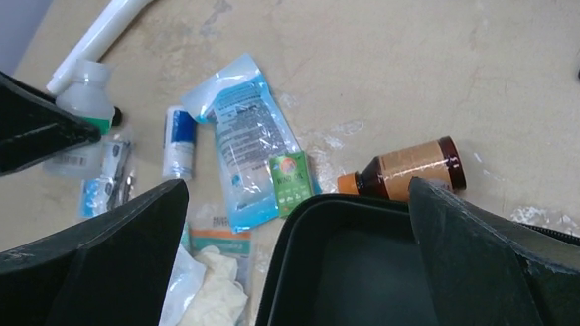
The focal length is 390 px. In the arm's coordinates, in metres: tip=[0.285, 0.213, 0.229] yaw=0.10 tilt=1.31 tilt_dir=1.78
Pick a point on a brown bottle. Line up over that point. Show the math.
Brown bottle: at (433, 161)
Where the gripper would land: (390, 254)
Error right in the picture ≈ 0.045 m
Error up in the picture ≈ 0.063 m
Picture right, in the arm's axes = (cos(yaw), sin(yaw)) = (cos(0.10), sin(0.10)) = (0.995, 0.100)
Picture up, in the arm's axes = (-sin(yaw), cos(yaw)) = (-0.100, 0.995)
Move = error right · picture right + error up · picture up = 0.045 · (0.995, 0.100) + 0.063 · (-0.100, 0.995) = (0.038, 0.067) m
New position = tip + move = (0.285, 0.213) + (0.038, 0.067) = (0.323, 0.280) m
Length of the move = √(0.038² + 0.067²) = 0.077 m
Lined up already (within 0.02 m)? 0.077 ≥ 0.02, so no
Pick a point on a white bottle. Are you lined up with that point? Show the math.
White bottle: at (84, 99)
Where the gripper would land: (390, 254)
Error right in the picture ≈ -0.215 m
Error up in the picture ≈ 0.116 m
Picture right, in the arm's axes = (cos(yaw), sin(yaw)) = (cos(0.10), sin(0.10)) = (0.995, 0.100)
Picture up, in the arm's axes = (-sin(yaw), cos(yaw)) = (-0.100, 0.995)
Move = error right · picture right + error up · picture up = -0.215 · (0.995, 0.100) + 0.116 · (-0.100, 0.995) = (-0.226, 0.094) m
New position = tip + move = (0.285, 0.213) + (-0.226, 0.094) = (0.059, 0.307) m
Length of the move = √((-0.226)² + 0.094²) = 0.245 m
Lined up (within 0.02 m)? 0.245 ≥ 0.02, so no
